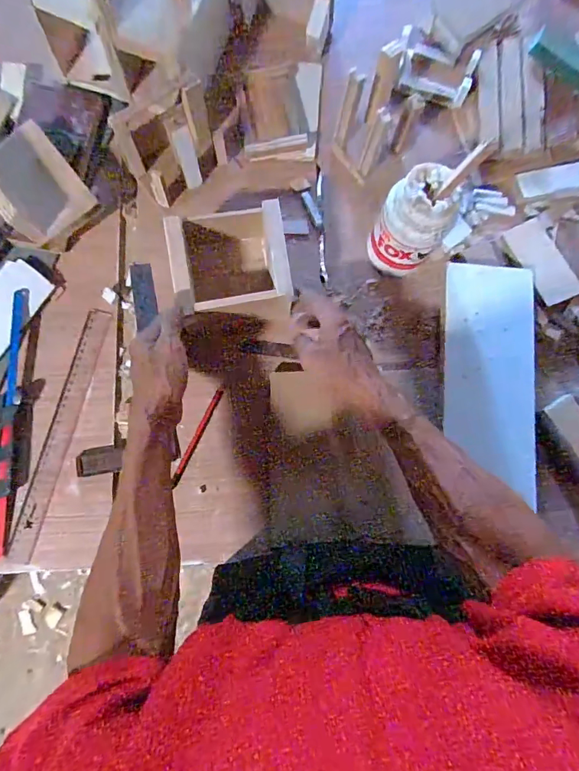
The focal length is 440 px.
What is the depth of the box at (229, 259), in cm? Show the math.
Opposite edges: (170, 275), (288, 256)
Real span across the line of sight ~ 13.8 cm
Apparent span = sqrt((288 - 170)**2 + (275 - 256)**2) = 120 px
Depth = focal length * real span / apparent span = 440 * 13.8 / 120 = 50.6 cm
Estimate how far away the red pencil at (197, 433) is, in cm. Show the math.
Opposite edges: (222, 386), (171, 487)
Real span across the line of sight ~ 13.6 cm
Apparent span = sqrt((222 - 171)**2 + (487 - 386)**2) = 113 px
Depth = focal length * real span / apparent span = 440 * 13.6 / 113 = 53.0 cm
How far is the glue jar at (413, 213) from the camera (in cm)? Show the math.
Opposite edges: (442, 164), (388, 275)
Real span across the line of sight ~ 14.3 cm
Apparent span = sqrt((442 - 388)**2 + (275 - 164)**2) = 123 px
Depth = focal length * real span / apparent span = 440 * 14.3 / 123 = 51.2 cm
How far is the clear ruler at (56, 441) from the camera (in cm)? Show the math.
Opposite edges: (104, 310), (11, 573)
Real span across the line of sight ~ 33.5 cm
Apparent span = sqrt((104 - 11)**2 + (573 - 310)**2) = 279 px
Depth = focal length * real span / apparent span = 440 * 33.5 / 279 = 52.8 cm
